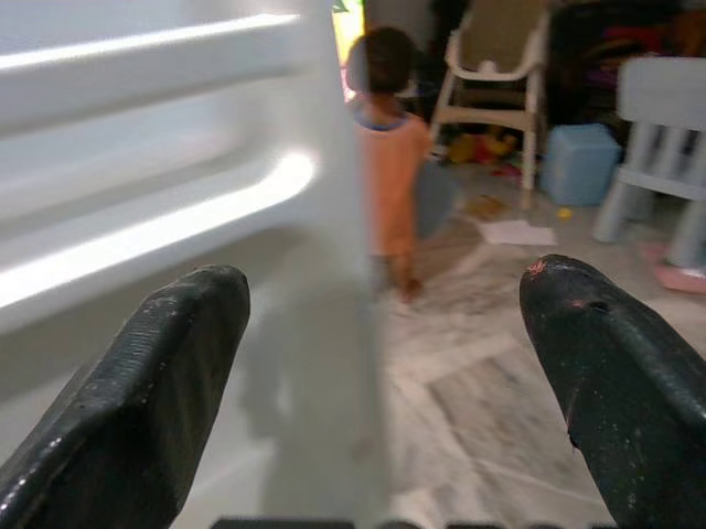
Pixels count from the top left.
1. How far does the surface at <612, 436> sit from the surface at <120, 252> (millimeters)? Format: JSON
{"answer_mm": 153}
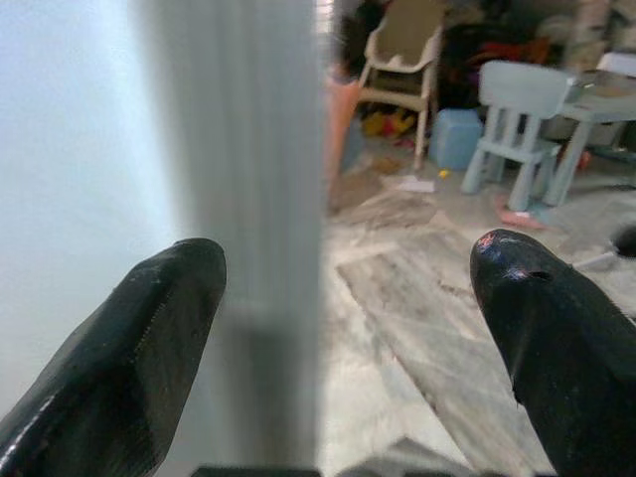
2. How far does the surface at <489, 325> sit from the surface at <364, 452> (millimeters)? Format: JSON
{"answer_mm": 910}
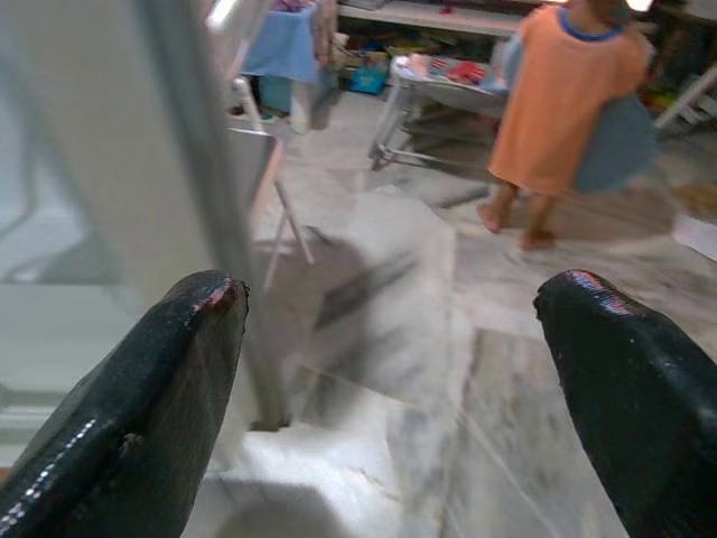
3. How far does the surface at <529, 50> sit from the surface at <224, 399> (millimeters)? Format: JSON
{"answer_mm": 1086}
